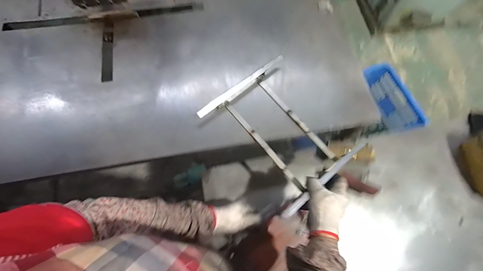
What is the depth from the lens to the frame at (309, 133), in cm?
48.6
